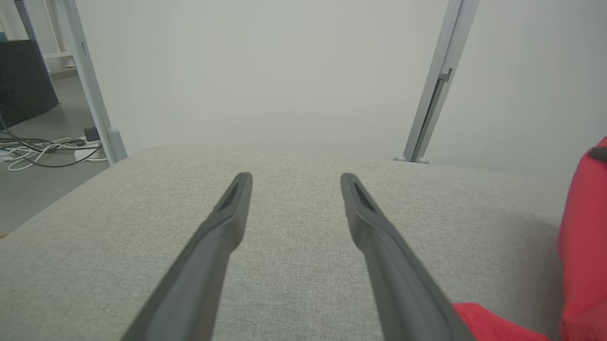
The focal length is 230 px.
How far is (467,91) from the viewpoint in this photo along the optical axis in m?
0.601

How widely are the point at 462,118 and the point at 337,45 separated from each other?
0.399 meters

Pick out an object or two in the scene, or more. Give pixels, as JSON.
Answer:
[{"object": "bare grey floor", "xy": [38, 190]}]

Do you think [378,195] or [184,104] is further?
[184,104]

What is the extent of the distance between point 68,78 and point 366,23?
3231 mm

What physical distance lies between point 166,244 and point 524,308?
0.324 meters

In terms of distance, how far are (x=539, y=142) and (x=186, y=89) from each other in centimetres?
103.5

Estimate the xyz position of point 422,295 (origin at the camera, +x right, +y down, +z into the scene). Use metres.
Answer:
(0.029, 0.032, 0.055)

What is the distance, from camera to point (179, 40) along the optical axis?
612mm

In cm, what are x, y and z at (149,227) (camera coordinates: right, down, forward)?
(-16.5, 6.7, 24.6)

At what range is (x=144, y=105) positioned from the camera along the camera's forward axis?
71.7cm

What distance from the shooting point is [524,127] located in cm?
62.6

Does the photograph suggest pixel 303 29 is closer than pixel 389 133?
Yes

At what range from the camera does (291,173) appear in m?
0.352

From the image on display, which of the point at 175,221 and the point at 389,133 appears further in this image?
the point at 389,133

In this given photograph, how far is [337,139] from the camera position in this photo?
2.302ft

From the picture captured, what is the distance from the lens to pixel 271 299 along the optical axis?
18.5cm

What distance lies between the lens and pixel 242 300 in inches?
7.20
